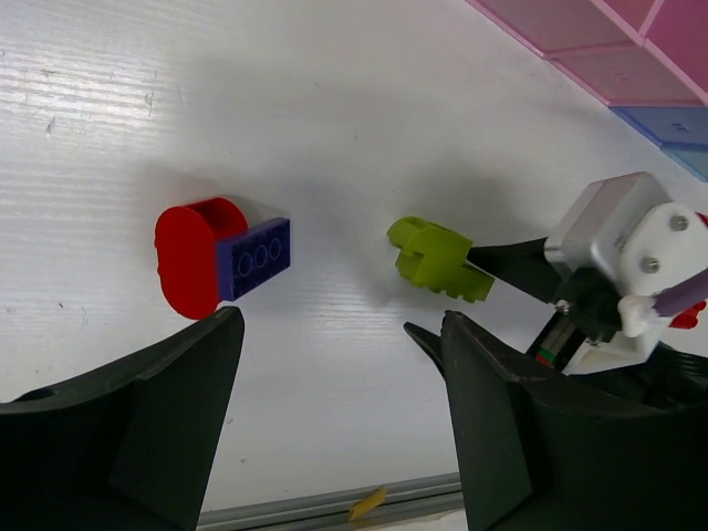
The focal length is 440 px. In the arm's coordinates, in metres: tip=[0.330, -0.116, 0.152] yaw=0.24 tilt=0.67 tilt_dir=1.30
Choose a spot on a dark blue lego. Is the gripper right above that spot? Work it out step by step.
Dark blue lego: at (251, 257)
Where the gripper would land: (272, 239)
Gap right in the image ≈ -0.015 m
Gap up in the image ≈ -0.005 m
Image right, in the arm's axes = (cos(yaw), sin(yaw)) = (cos(0.24), sin(0.24)) = (0.971, 0.238)
Image up, in the arm's axes = (-sin(yaw), cos(yaw)) = (-0.238, 0.971)
Move = gap right * image right + gap up * image up = -0.015 * (0.971, 0.238) + (-0.005) * (-0.238, 0.971) = (-0.013, -0.008) m
New position = tip + move = (0.330, -0.116) + (-0.013, -0.008) = (0.317, -0.124) m
Distance to move = sqrt((-0.013)^2 + (-0.008)^2) = 0.015 m
Lined up (within 0.02 m)? 0.015 < 0.02, so yes
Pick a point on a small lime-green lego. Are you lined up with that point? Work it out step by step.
Small lime-green lego: at (431, 260)
Where the gripper would land: (272, 239)
Gap right in the image ≈ 0.103 m
Gap up in the image ≈ -0.020 m
Image right, in the arm's axes = (cos(yaw), sin(yaw)) = (cos(0.24), sin(0.24)) = (0.971, 0.238)
Image up, in the arm's axes = (-sin(yaw), cos(yaw)) = (-0.238, 0.971)
Move = gap right * image right + gap up * image up = 0.103 * (0.971, 0.238) + (-0.020) * (-0.238, 0.971) = (0.105, 0.005) m
New position = tip + move = (0.330, -0.116) + (0.105, 0.005) = (0.435, -0.111) m
Distance to move = sqrt(0.105^2 + 0.005^2) = 0.105 m
Lined up (within 0.02 m)? 0.105 >= 0.02, so no
